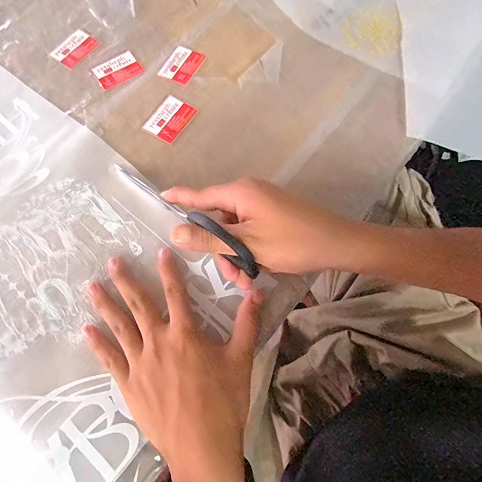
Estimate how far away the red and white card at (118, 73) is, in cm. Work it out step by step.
Edges: (98, 81), (138, 61)
Real span ≈ 5.3 cm
Span in the image = √((138 - 98)² + (81 - 61)²) = 45 px
Focal length ≈ 310 px
Depth = focal length · real span / span in the image = 310 · 5.3 / 45 = 36.5 cm
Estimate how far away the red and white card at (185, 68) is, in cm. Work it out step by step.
Edges: (158, 75), (206, 56)
Real span ≈ 5.9 cm
Span in the image = √((206 - 158)² + (75 - 56)²) = 52 px
Depth = focal length · real span / span in the image = 310 · 5.9 / 52 = 35.2 cm
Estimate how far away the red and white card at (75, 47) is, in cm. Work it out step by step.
Edges: (60, 62), (90, 35)
Real span ≈ 4.8 cm
Span in the image = √((90 - 60)² + (62 - 35)²) = 40 px
Depth = focal length · real span / span in the image = 310 · 4.8 / 40 = 37.2 cm
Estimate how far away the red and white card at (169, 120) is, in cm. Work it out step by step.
Edges: (185, 102), (156, 137)
Real span ≈ 4.9 cm
Span in the image = √((185 - 156)² + (137 - 102)²) = 45 px
Depth = focal length · real span / span in the image = 310 · 4.9 / 45 = 33.8 cm
